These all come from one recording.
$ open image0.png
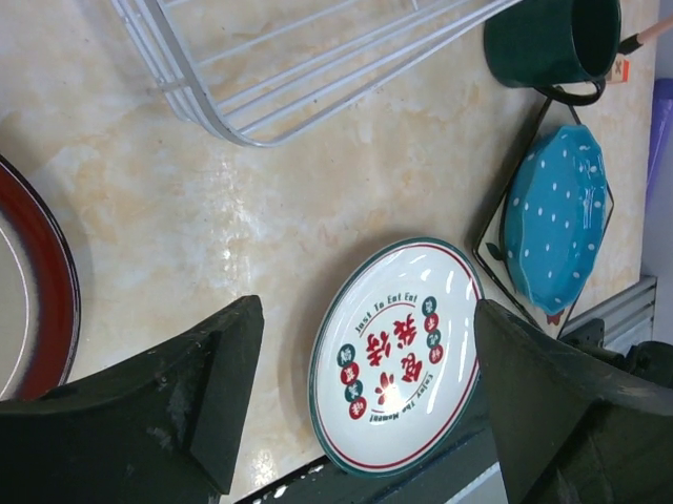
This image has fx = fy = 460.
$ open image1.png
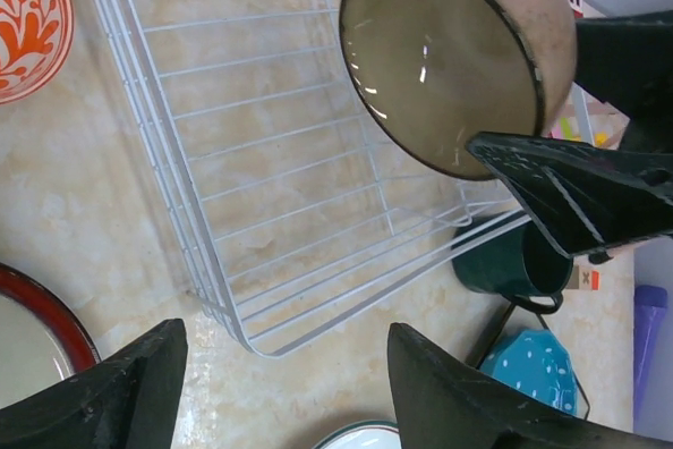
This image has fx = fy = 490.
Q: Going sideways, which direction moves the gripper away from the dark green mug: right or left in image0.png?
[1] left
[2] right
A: 1
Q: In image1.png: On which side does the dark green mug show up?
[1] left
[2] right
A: 2
